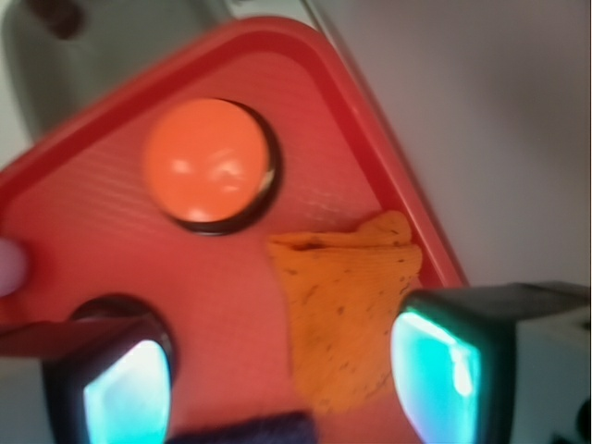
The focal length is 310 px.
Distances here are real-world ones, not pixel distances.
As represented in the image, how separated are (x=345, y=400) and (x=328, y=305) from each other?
0.06 m

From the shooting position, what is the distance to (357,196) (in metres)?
0.21

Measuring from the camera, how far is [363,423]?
0.20 m

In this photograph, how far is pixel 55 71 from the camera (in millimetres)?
212

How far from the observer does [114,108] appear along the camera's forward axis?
0.20 m

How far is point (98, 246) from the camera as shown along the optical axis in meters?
0.21

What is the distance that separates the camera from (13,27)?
211mm

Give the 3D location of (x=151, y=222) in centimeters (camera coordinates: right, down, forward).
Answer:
(-8.9, -0.3, 20.8)

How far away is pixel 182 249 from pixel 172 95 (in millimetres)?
108

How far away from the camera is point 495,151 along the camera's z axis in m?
0.21

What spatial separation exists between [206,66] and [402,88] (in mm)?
138

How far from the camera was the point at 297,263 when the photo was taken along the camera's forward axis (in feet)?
0.51

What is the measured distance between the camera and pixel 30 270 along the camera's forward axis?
8.15 inches

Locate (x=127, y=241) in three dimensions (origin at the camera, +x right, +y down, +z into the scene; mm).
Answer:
(-106, 11, 207)

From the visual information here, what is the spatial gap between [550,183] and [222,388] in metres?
0.28

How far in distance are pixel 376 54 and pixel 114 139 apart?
19.5 centimetres

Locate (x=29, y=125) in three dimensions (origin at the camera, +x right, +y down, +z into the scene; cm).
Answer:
(-18.8, -7.5, 21.1)

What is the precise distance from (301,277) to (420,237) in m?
0.09
